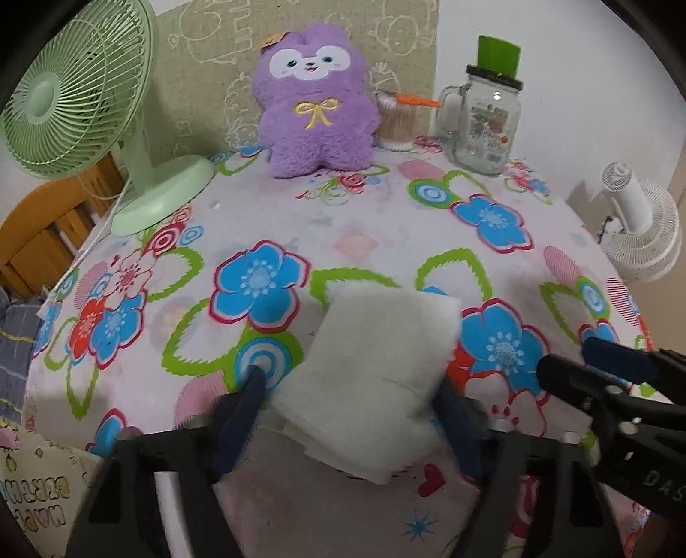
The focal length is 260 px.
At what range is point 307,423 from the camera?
0.101m

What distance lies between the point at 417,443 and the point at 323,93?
296 mm

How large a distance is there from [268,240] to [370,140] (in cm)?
16.9

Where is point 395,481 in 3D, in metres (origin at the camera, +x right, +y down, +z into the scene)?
(0.024, 0.088, 0.104)

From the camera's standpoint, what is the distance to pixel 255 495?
9.8 cm

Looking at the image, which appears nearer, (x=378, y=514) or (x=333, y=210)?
(x=378, y=514)

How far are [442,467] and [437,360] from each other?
0.060 metres

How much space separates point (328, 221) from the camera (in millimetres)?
215

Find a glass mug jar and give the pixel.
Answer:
(484, 125)

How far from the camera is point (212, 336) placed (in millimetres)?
153

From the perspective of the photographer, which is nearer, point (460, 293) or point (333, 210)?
point (460, 293)

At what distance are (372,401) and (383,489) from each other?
0.166 feet

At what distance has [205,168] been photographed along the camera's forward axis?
27.8cm

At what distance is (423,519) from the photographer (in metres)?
0.091

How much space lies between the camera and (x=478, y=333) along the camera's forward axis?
0.492ft

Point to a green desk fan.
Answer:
(72, 94)

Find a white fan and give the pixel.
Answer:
(643, 223)

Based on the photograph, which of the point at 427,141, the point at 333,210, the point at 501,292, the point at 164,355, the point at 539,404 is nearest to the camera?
the point at 539,404

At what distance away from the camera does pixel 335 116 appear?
22.1cm

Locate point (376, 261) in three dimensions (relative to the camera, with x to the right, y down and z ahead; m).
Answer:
(0.022, -0.027, 0.186)

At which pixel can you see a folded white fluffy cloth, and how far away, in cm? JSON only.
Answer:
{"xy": [377, 343], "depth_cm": 11.1}

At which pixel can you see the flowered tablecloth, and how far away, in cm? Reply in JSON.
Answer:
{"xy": [343, 223], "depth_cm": 21.2}

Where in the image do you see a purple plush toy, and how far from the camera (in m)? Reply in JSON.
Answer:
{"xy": [315, 107], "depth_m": 0.214}
